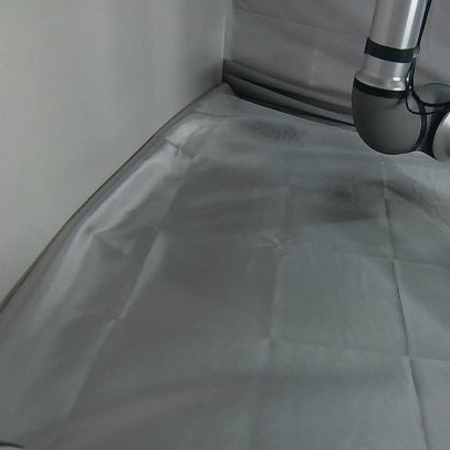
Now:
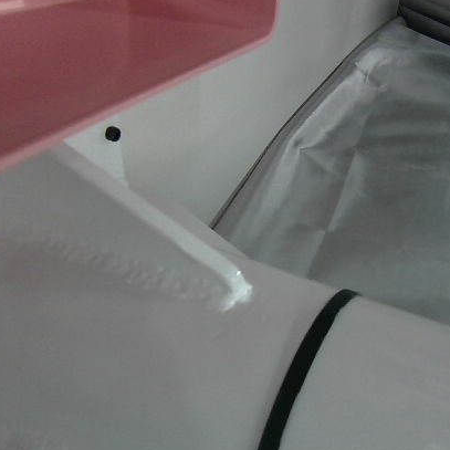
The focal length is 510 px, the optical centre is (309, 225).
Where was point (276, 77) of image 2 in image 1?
[53, 169]
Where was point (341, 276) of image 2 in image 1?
[128, 365]
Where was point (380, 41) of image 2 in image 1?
[197, 112]
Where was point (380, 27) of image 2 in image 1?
[199, 96]
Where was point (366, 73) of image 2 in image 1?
[178, 146]
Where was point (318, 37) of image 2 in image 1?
[110, 120]
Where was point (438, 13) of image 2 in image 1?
[260, 79]
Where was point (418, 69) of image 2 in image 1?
[237, 135]
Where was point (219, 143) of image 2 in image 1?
out of view
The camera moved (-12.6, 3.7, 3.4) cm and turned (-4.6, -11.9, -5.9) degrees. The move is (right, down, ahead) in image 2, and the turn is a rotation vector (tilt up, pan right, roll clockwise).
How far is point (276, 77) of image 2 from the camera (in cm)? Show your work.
Same point in image 1: (53, 169)
Lens distortion: small
Without the rotation = (53, 169) rotated by (4.6, 11.9, 5.9) degrees = (181, 114)
Parallax in x = 181 - 276 = -95 px
Pixels from centre = 181 - 309 = -128 px
Depth = (focal length * move right - pixels from centre * move ahead) / parallax = (510 * (-12.6) - (-128) * 3.4) / (-95) = (-6426 - (-435.2)) / (-95) = -5990.8 / (-95) = 63.1 cm
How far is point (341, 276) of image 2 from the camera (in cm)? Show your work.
Same point in image 1: (128, 365)
Lens distortion: small
Without the rotation = (128, 365) rotated by (4.6, 11.9, 5.9) degrees = (232, 303)
Parallax in x = 232 - 341 = -109 px
Pixels from centre = 232 - 309 = -77 px
Depth = (focal length * move right - pixels from centre * move ahead) / parallax = (510 * (-12.6) - (-77) * 3.4) / (-109) = (-6426 - (-261.8)) / (-109) = -6164.2 / (-109) = 56.6 cm
